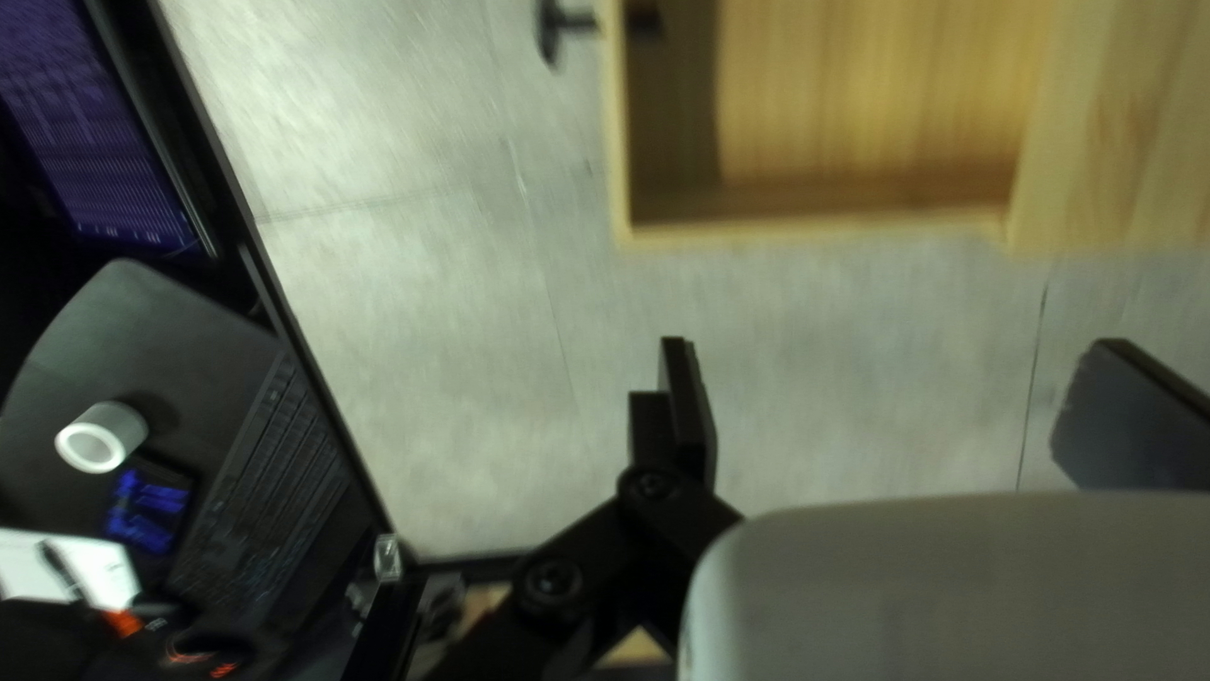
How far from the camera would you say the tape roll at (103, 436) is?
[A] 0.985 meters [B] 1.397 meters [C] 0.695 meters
C
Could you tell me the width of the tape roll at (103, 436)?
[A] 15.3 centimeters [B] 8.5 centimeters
B
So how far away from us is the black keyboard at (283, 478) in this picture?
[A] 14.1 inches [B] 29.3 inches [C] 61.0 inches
B
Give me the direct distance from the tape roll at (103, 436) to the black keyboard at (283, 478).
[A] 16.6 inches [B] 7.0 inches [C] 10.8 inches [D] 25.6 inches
B
